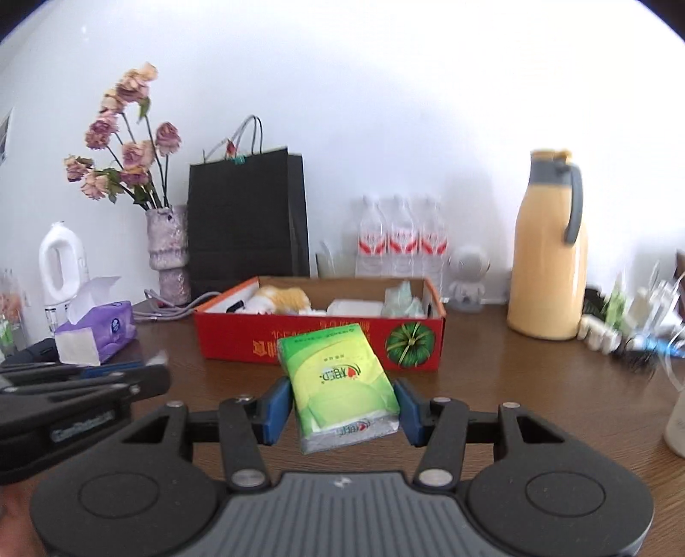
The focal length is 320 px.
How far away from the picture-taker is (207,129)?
67.1 cm

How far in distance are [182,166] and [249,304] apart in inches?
19.60

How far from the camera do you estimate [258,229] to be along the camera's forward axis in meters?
0.611

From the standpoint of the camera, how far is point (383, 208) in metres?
0.641

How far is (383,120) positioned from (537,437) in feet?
2.287

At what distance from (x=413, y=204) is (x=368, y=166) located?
0.129m

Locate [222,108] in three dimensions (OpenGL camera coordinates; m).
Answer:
(-0.303, 0.510, -0.649)

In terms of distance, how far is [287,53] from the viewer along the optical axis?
58.3cm

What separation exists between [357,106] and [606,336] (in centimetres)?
66.6

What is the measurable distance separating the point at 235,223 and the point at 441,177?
1.461 feet

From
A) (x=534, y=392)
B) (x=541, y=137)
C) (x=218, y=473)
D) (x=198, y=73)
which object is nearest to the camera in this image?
(x=218, y=473)

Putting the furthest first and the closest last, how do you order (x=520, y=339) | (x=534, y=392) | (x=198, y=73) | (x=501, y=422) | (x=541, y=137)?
(x=198, y=73)
(x=541, y=137)
(x=520, y=339)
(x=534, y=392)
(x=501, y=422)

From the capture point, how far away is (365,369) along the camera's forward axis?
143mm

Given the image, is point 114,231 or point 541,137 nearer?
point 541,137

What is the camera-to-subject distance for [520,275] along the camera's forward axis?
0.484 metres

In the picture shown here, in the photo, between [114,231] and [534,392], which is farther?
[114,231]

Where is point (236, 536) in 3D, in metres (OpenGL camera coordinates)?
(-0.017, -0.036, -0.040)

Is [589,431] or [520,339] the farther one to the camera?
[520,339]

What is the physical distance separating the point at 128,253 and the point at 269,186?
57.6 centimetres

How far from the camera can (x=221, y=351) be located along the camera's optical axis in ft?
1.371

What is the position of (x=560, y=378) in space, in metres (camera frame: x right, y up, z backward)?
(0.283, -0.089, -0.336)

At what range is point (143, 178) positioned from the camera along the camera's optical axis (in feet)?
1.829

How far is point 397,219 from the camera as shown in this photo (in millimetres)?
633
